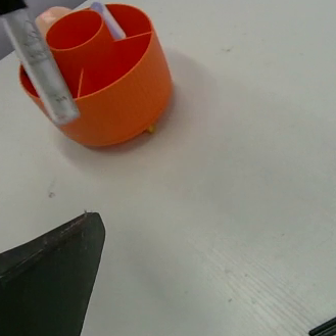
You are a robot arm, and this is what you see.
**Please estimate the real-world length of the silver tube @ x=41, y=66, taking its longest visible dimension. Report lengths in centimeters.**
5.8 cm.

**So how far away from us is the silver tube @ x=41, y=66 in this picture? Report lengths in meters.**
0.194 m.

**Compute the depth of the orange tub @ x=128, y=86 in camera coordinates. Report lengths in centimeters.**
38.7 cm.

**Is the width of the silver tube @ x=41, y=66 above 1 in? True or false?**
False.

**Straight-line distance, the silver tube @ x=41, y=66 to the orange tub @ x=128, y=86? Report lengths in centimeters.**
19.5 cm.

